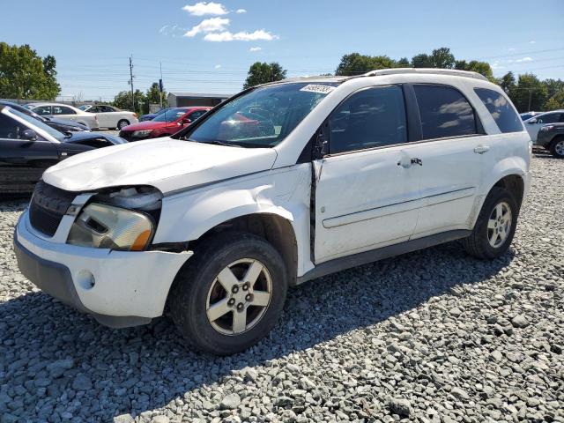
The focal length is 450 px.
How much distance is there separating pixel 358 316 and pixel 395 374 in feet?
2.45

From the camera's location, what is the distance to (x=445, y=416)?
2.39 m

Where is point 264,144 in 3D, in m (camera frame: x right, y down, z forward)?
(-0.12, -0.46, 3.11)

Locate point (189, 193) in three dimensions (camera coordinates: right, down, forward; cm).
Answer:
(-53, -10, 261)

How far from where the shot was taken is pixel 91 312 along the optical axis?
253 cm

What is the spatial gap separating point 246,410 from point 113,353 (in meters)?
1.01

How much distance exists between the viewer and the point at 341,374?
2721 mm

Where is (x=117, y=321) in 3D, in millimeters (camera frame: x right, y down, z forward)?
(-928, 619, 2564)

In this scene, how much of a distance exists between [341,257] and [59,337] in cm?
202

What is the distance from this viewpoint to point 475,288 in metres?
3.98

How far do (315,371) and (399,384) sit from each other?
497mm

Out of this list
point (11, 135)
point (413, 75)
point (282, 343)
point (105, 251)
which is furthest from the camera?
point (11, 135)

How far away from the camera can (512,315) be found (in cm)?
349

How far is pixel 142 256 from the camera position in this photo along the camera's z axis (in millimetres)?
2459

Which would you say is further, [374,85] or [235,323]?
[374,85]

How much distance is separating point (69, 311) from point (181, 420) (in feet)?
5.13

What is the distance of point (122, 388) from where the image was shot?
2549 mm

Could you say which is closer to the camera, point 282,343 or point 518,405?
point 518,405

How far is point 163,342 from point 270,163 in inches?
54.3

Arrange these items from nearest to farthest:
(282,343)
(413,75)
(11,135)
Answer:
(282,343) → (413,75) → (11,135)

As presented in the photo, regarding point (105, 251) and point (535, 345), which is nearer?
point (105, 251)

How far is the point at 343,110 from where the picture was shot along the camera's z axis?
332 cm

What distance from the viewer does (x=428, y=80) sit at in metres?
3.95
